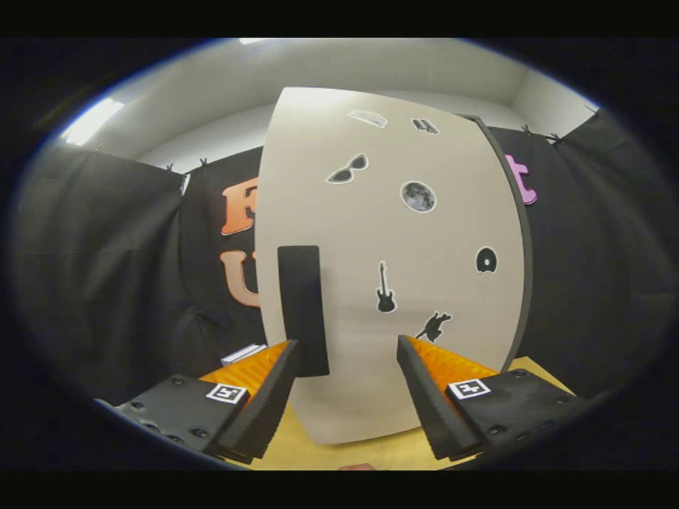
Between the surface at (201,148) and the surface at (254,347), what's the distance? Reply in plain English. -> The actual distance between the surface at (201,148) and the surface at (254,347) is close to 87.8 in.
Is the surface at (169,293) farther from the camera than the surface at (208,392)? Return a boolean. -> true
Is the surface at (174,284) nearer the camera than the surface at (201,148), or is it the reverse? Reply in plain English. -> Of the surface at (174,284) and the surface at (201,148), the shallower in depth is the surface at (174,284).
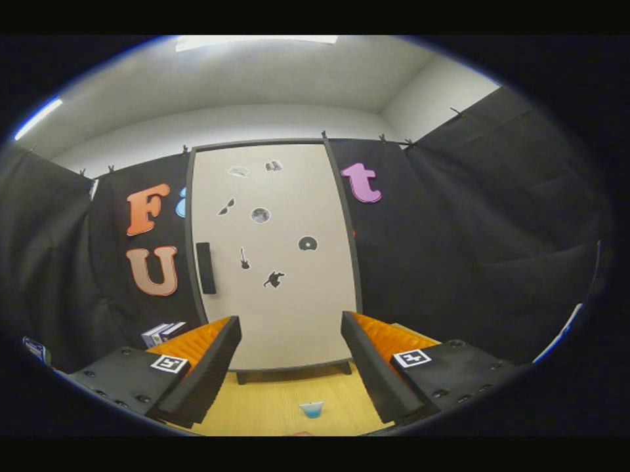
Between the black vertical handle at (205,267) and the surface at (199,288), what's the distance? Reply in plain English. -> The actual distance between the black vertical handle at (205,267) and the surface at (199,288) is close to 2.4 in.
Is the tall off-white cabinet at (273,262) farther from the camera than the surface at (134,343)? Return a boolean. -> false
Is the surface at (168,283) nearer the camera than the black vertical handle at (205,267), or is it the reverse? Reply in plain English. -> Of the surface at (168,283) and the black vertical handle at (205,267), the shallower in depth is the black vertical handle at (205,267).
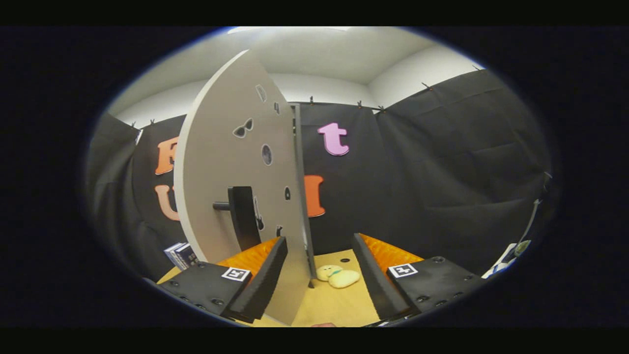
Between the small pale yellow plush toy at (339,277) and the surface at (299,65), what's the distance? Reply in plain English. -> The actual distance between the small pale yellow plush toy at (339,277) and the surface at (299,65) is close to 108.7 in.
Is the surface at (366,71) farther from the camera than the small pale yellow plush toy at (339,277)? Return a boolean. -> true
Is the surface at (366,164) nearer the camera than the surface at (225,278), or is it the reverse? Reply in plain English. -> Of the surface at (366,164) and the surface at (225,278), the shallower in depth is the surface at (225,278).
